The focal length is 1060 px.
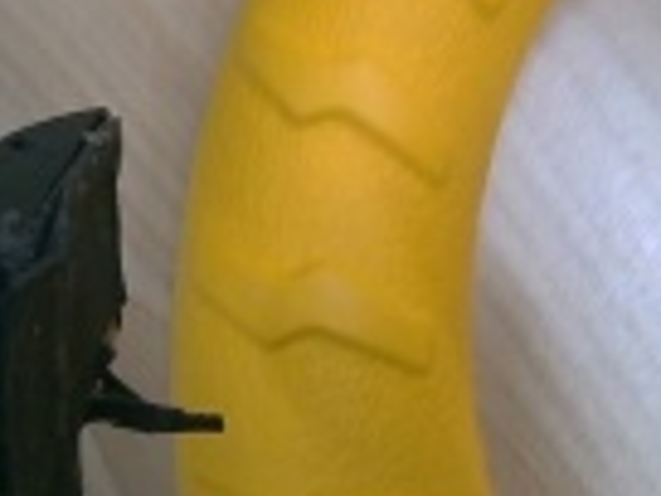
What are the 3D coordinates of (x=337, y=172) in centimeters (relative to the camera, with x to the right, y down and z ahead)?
(0.1, -0.9, 12.8)

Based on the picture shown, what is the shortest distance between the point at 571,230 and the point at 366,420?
5.7cm

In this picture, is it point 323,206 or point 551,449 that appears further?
point 551,449

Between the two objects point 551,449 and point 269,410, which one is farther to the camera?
point 551,449

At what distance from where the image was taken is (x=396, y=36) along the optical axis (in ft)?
0.426

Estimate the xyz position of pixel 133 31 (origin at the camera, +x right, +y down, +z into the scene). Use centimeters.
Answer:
(-3.3, -3.6, 17.3)

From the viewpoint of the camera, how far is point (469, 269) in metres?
0.139

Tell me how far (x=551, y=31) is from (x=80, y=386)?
0.358 feet

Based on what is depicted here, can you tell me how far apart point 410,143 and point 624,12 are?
0.197 feet

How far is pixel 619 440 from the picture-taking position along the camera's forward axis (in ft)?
0.534

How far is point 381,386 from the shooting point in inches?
4.97

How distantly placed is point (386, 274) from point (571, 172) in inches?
2.07

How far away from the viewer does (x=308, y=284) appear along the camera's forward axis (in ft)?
0.415

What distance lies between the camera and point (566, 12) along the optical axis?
0.556 feet

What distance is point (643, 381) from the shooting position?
16.3cm

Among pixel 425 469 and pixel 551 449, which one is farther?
pixel 551 449

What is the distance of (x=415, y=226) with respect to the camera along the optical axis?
0.130 m
